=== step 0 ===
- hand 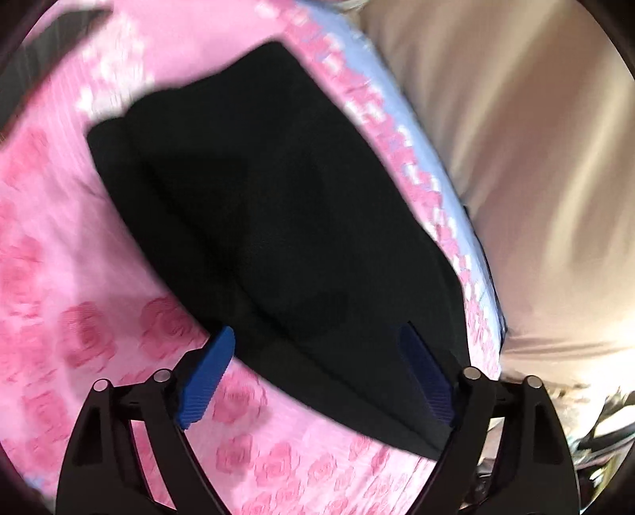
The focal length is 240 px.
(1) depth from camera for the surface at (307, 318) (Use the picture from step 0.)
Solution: 6.0in
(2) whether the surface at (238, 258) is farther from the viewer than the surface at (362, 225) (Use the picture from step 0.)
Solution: no
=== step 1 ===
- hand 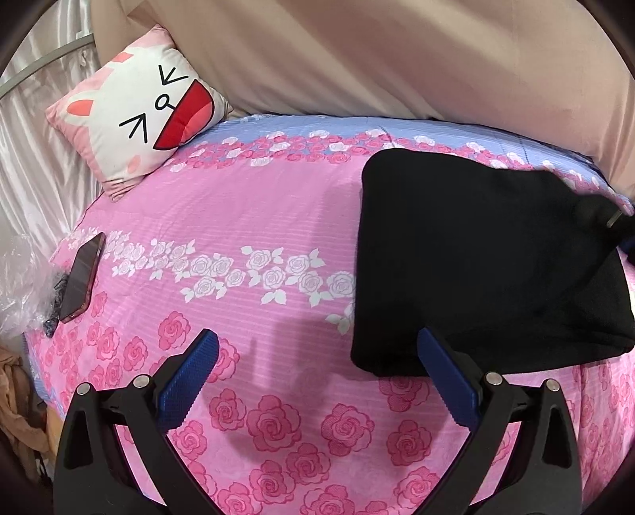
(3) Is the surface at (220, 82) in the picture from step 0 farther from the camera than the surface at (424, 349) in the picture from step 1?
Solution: yes
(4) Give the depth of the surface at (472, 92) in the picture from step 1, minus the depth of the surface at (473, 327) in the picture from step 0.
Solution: -6.1in
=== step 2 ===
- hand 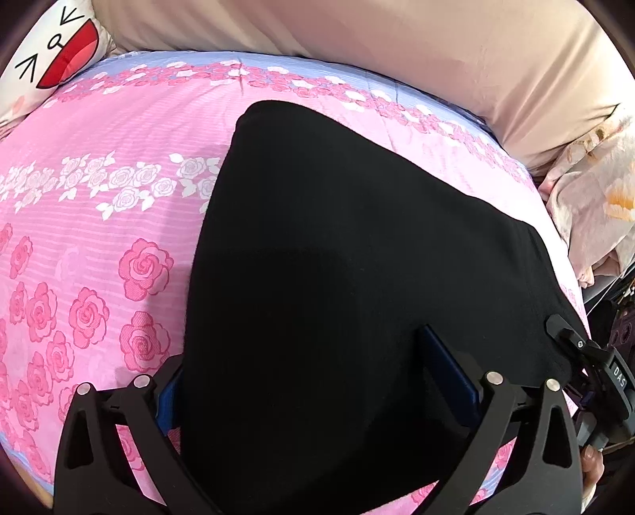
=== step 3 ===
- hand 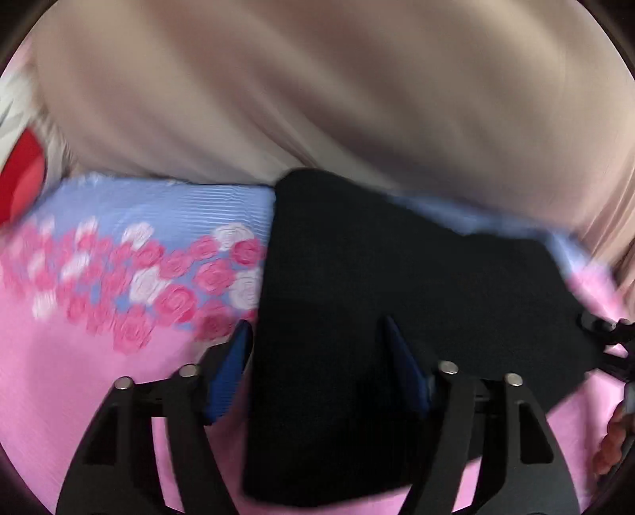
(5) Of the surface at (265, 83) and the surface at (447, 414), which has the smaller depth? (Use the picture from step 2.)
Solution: the surface at (447, 414)
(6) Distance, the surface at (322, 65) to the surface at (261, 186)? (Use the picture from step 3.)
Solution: 6.5in
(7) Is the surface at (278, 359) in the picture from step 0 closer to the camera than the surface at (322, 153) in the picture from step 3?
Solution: yes
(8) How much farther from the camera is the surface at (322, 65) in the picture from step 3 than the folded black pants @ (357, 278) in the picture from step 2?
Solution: 1.1in
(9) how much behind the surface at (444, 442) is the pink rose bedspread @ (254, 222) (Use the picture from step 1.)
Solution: 6.3in
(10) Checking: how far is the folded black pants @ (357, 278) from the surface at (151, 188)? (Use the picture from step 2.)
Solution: 6.2in
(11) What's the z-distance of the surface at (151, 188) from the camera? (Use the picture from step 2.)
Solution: 5.8in
